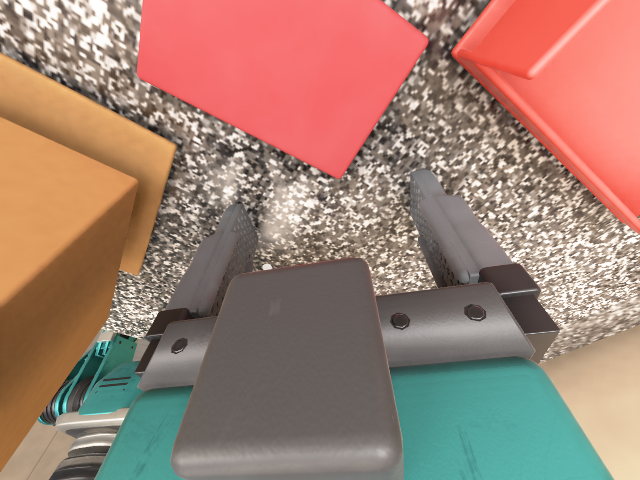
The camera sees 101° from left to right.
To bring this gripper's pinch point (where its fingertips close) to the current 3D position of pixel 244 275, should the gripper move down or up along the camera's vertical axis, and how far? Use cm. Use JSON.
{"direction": "down", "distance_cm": 2.7}

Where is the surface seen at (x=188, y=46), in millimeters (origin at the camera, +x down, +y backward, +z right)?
(-72, -98, -49)

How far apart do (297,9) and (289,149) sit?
50 mm

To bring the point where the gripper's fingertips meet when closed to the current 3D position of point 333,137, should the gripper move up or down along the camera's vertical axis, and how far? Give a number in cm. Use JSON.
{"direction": "up", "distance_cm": 2.7}

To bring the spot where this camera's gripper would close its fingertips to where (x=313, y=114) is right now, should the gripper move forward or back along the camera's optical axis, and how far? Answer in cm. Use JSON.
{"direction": "back", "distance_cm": 4.4}

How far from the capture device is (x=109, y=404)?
0.478 metres

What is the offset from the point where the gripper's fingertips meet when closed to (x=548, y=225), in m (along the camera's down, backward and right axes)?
(0.010, -0.008, 0.138)

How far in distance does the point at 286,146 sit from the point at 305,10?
0.159 feet

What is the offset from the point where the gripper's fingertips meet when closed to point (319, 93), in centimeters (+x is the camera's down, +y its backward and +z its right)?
(-4.1, 4.9, -0.5)

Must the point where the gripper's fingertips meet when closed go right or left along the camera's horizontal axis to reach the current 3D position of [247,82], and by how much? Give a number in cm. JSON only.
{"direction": "left", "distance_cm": 3.3}

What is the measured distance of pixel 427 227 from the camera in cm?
12.3

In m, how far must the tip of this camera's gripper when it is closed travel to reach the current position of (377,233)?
0.038

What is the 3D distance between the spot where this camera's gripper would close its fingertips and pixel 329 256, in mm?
40

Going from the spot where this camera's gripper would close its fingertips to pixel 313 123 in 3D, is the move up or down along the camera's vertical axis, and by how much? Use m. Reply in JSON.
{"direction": "up", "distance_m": 0.032}

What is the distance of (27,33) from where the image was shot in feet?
0.343

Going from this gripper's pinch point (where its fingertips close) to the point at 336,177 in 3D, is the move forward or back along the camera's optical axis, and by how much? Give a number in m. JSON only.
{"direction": "back", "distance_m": 0.024}

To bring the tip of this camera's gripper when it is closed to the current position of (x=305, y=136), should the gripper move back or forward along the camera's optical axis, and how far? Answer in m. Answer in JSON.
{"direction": "back", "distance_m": 0.038}

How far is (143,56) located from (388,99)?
0.315 ft

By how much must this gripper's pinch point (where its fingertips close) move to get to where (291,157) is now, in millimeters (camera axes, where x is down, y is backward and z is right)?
(-24, 20, -19)

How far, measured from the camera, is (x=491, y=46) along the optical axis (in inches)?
3.20
